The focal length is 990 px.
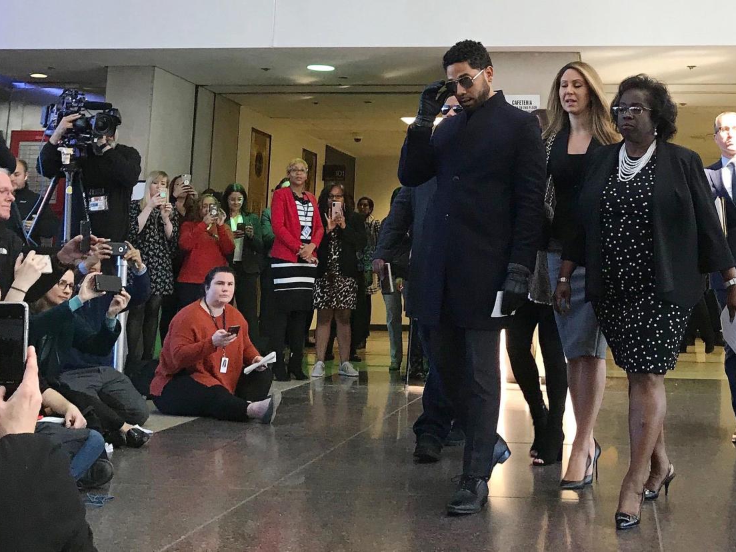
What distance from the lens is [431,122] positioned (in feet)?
11.8

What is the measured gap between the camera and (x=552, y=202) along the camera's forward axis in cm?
388

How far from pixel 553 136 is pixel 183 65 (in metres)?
5.89

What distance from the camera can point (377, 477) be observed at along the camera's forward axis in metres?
4.04

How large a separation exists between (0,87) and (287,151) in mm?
3740

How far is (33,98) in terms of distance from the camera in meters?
10.8

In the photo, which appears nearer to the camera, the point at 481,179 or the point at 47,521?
the point at 47,521

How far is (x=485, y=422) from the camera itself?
345 cm

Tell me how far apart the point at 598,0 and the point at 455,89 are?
4.94m

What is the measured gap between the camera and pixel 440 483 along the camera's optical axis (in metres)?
3.93

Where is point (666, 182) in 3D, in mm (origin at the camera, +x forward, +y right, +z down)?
(3239, 982, -308)

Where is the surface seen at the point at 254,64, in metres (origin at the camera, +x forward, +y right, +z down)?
(9.09, -1.05, -1.95)

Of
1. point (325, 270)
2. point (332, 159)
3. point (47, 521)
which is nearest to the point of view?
point (47, 521)

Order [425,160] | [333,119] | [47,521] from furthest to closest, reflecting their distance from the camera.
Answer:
1. [333,119]
2. [425,160]
3. [47,521]

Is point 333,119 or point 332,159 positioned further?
point 332,159

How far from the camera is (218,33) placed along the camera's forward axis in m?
8.43

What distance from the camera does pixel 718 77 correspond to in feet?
30.1

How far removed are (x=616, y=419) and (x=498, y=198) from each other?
9.51 feet

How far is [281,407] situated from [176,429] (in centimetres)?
107

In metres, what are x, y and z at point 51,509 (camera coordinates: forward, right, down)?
(1.37, -0.44, 0.32)

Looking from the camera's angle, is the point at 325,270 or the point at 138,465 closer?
the point at 138,465

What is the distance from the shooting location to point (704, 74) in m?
9.04

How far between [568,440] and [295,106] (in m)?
7.11
